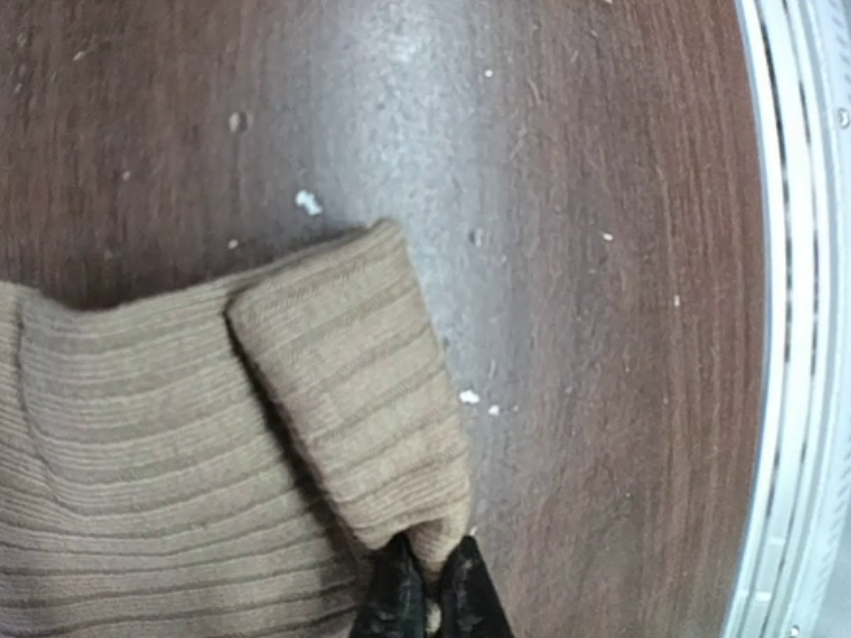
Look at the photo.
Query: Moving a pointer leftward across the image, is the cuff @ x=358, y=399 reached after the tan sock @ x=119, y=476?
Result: no
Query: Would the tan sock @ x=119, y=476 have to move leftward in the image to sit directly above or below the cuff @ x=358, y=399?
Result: no
